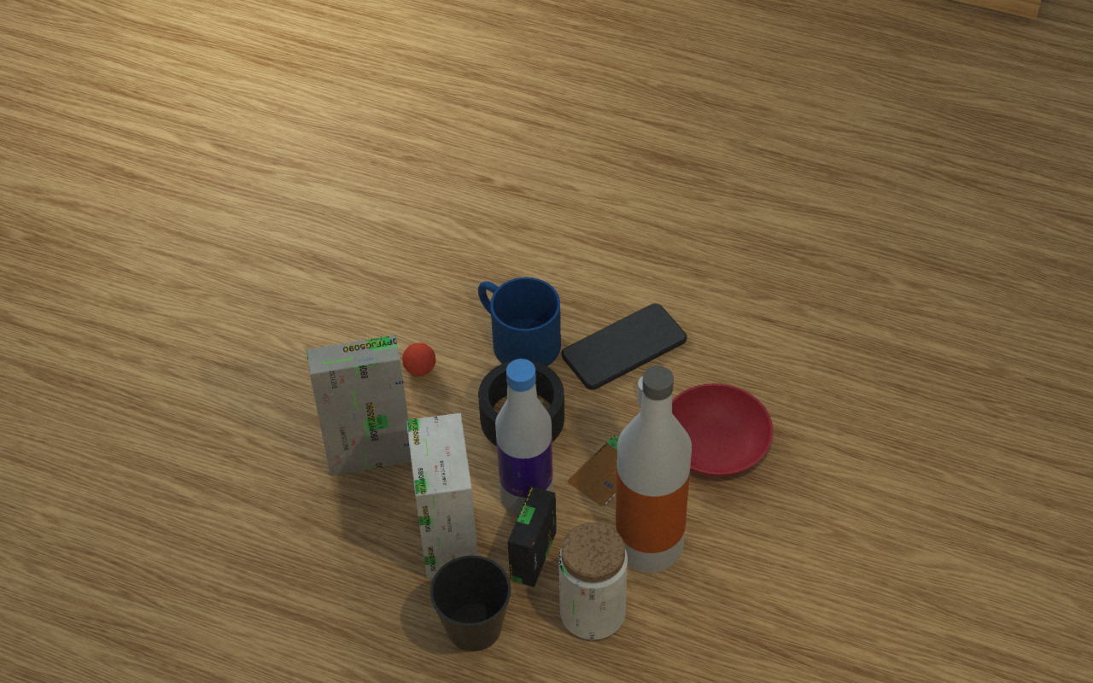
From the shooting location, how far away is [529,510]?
6.112ft

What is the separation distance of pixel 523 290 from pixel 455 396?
152 mm

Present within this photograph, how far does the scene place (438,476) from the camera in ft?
5.875

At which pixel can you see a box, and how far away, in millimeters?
(360,404), 1899 millimeters

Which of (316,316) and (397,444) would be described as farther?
(316,316)

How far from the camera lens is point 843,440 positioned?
2010mm

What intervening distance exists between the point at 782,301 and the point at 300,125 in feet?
2.294

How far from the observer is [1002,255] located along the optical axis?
7.158ft

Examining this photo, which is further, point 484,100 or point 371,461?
point 484,100

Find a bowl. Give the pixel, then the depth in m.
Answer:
[723, 428], 2.019 m

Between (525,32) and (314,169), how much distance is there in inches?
15.07

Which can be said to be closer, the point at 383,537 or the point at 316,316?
the point at 383,537

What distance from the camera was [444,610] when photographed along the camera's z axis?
184.7cm

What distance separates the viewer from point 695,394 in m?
2.020

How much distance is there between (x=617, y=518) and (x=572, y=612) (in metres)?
0.117

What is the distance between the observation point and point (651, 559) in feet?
6.181

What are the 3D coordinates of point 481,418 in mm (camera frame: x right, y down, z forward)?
(-75, 89, 2012)

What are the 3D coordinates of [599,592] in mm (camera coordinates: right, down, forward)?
(53, 255, 1771)

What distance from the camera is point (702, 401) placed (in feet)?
6.645
